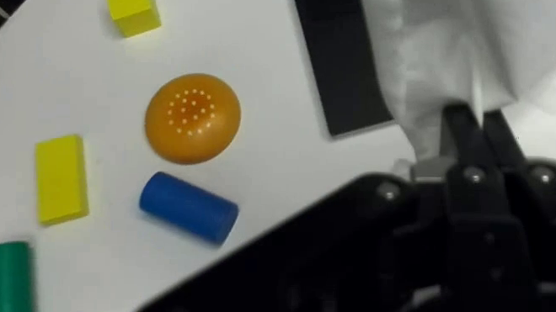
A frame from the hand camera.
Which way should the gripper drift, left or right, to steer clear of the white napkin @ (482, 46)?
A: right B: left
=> B
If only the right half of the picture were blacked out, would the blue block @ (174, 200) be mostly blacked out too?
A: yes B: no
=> B
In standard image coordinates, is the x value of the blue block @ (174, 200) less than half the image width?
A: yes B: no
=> A
